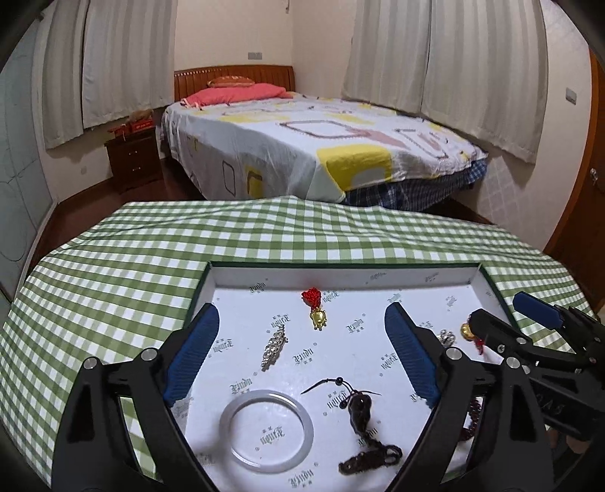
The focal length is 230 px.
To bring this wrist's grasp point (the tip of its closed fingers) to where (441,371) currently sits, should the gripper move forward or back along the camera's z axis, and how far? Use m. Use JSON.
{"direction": "back", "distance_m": 0.068}

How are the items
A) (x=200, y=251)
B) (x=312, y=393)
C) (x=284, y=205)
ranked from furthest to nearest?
(x=284, y=205)
(x=200, y=251)
(x=312, y=393)

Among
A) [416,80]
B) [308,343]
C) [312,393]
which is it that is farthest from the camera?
[416,80]

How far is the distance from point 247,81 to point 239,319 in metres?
2.138

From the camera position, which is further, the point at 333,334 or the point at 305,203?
the point at 305,203

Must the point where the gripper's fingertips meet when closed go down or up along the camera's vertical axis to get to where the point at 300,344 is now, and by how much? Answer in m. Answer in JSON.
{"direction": "down", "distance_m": 0.054}

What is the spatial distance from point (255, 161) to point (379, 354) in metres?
0.514

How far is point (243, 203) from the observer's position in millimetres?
413

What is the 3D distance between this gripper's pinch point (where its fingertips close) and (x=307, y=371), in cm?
8.3

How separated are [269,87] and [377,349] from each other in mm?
2205

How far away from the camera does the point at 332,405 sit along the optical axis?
15.0 cm

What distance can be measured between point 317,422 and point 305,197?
37.6 cm

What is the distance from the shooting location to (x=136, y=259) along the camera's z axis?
10.31 inches

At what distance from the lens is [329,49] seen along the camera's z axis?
5.614 feet

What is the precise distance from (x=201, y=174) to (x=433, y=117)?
1528mm

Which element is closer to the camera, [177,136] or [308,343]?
[308,343]

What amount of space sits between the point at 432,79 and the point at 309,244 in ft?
5.505

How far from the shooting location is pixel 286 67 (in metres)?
2.118

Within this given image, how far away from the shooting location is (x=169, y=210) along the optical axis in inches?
15.90

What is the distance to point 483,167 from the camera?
101.7 cm

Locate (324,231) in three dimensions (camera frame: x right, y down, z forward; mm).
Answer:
(32, -18, 337)

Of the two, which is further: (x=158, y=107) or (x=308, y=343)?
(x=158, y=107)

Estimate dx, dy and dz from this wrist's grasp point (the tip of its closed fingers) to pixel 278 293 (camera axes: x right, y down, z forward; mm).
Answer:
(-25, 16, 108)

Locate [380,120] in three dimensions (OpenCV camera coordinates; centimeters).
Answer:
(37.5, -59.3, 96.7)

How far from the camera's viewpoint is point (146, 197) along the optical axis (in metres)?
1.430

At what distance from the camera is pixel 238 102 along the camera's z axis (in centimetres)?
154.9

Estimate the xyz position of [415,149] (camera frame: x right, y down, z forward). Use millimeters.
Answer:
(379, -317, 671)
